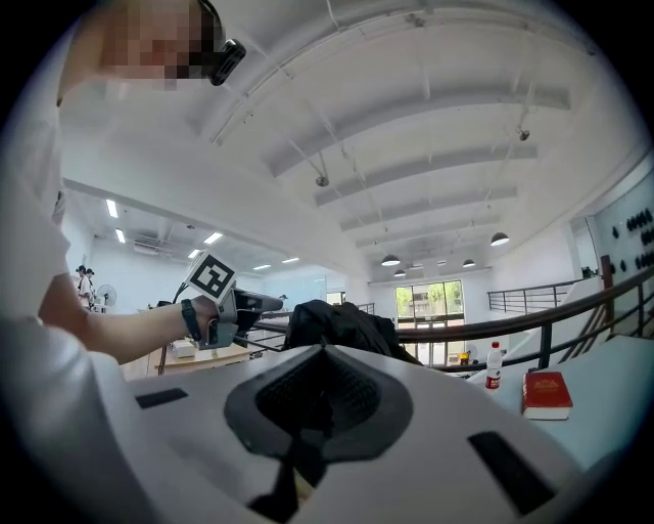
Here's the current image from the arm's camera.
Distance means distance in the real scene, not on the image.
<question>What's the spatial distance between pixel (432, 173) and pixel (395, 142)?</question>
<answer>1.21 metres</answer>
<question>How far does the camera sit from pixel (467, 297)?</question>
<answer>5.18 metres</answer>
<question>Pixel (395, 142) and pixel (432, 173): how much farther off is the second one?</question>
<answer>0.52 metres</answer>
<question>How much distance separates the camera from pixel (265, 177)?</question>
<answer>2.53 metres</answer>
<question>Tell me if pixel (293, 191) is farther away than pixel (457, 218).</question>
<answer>no</answer>
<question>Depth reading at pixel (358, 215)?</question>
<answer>4.30 metres</answer>
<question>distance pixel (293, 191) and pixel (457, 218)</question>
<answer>5.06 metres</answer>
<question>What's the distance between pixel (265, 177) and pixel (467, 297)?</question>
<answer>8.18 metres</answer>
